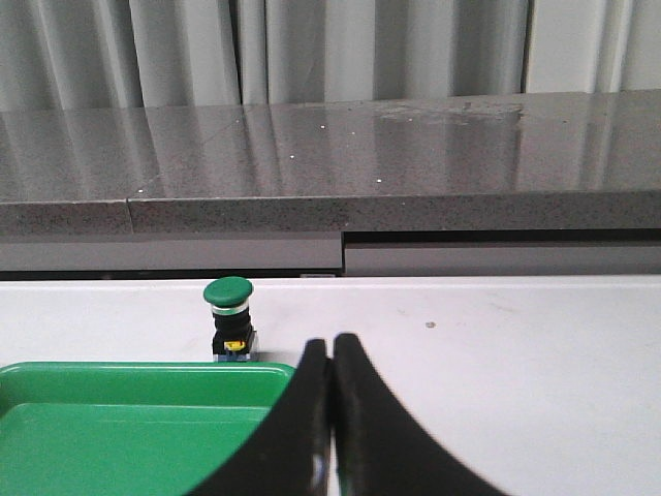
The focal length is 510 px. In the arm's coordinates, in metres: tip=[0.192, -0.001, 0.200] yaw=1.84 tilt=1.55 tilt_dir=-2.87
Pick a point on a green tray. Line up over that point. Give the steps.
Green tray: pixel (88, 428)
Spot straight below the gripper: below the picture
Gap right in the picture ≈ -0.188 m
Gap up in the picture ≈ 0.196 m
Picture right, in the arm's axes = (cos(yaw), sin(yaw)) = (cos(1.84), sin(1.84)) = (-0.266, 0.964)
Picture up, in the arm's axes = (-sin(yaw), cos(yaw)) = (-0.964, -0.266)
Move = gap right · picture right + gap up · picture up = -0.188 · (-0.266, 0.964) + 0.196 · (-0.964, -0.266) = (-0.139, -0.233) m
Goal = tip + move = (0.192, -0.001) + (-0.139, -0.233) = (0.053, -0.234) m
Length of the move = √((-0.139)² + (-0.233)²) = 0.271 m
Lined up already (within 0.02 m)? 0.271 ≥ 0.02, so no
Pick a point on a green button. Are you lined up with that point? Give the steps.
Green button: pixel (228, 291)
Spot straight below the gripper: below the picture
Gap right in the picture ≈ -0.087 m
Gap up in the picture ≈ 0.251 m
Picture right, in the arm's axes = (cos(yaw), sin(yaw)) = (cos(1.84), sin(1.84)) = (-0.266, 0.964)
Picture up, in the arm's axes = (-sin(yaw), cos(yaw)) = (-0.964, -0.266)
Move = gap right · picture right + gap up · picture up = -0.087 · (-0.266, 0.964) + 0.251 · (-0.964, -0.266) = (-0.219, -0.151) m
Goal = tip + move = (0.192, -0.001) + (-0.219, -0.151) = (-0.027, -0.152) m
Length of the move = √((-0.219)² + (-0.151)²) = 0.266 m
Lined up (within 0.02 m)? 0.266 ≥ 0.02, so no
